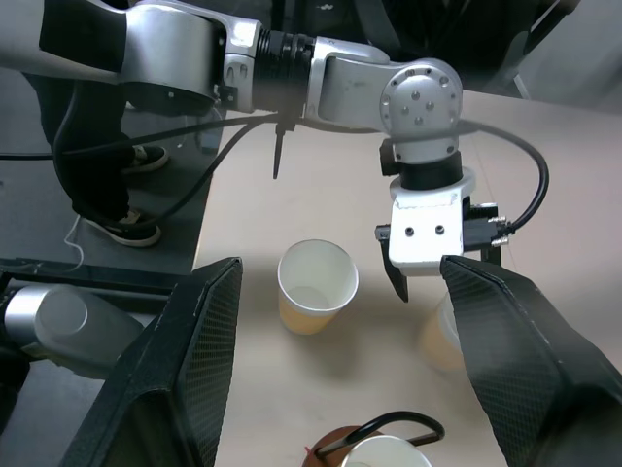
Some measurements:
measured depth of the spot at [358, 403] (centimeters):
36.3
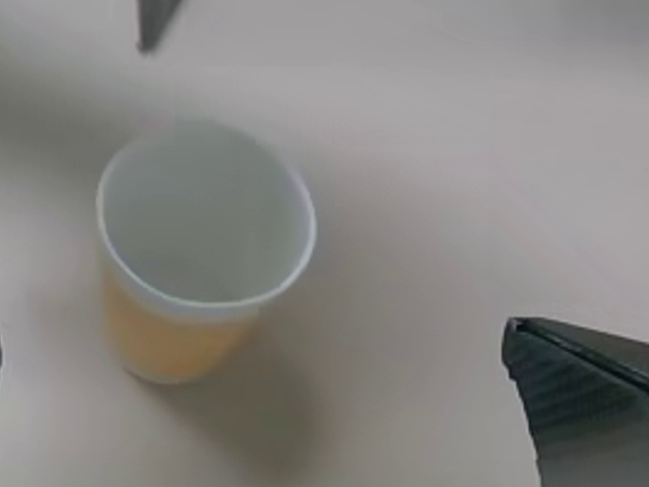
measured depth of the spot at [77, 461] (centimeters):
33.8
